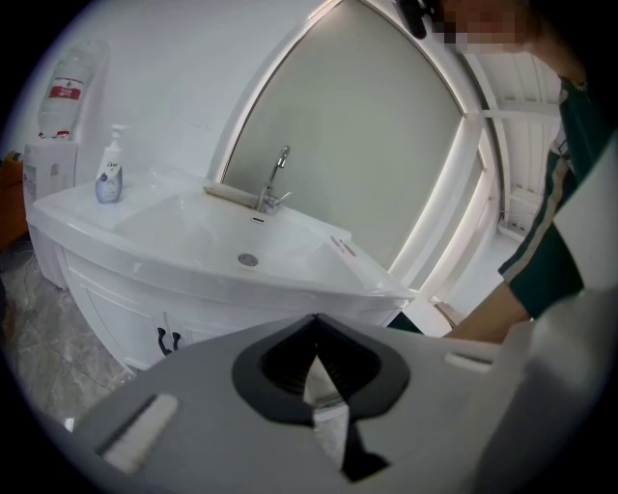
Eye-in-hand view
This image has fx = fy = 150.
If you measured straight from the sink at x=212, y=232 to point x=302, y=190 with a ruler, what would you get?

Looks like 0.503m.

If you measured straight from point x=407, y=157 to point x=192, y=194 with a ruler, what would you get?

Looks like 1.304m.

If you measured straight from point x=403, y=259 to point x=321, y=160 with a ruler, what would you get?

Looks like 1.180m.

If you measured straight from point x=345, y=313 to point x=379, y=193 with a ruler, what would you get?

Looks like 0.896m.

what is distance of point x=379, y=193 to the camera

Roughly 0.925m from the viewpoint.

Figure out whether the sink at x=212, y=232 or point x=403, y=259 is nearer the camera.

The sink at x=212, y=232, I think.

Does point x=321, y=160 fall at a range of less than 1m from the camera? Return a boolean.

True

Compare the depth of point x=302, y=190 and point x=192, y=194; which is closer to the camera?

Point x=192, y=194 is closer to the camera.

